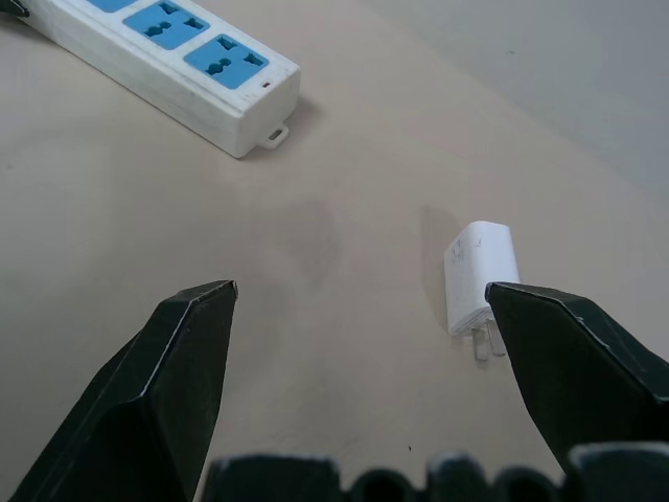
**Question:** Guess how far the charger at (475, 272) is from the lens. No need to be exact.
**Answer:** 0.19 m or so.

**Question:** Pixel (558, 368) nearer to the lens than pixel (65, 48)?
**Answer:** yes

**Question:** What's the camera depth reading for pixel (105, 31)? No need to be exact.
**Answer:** 0.21 m.

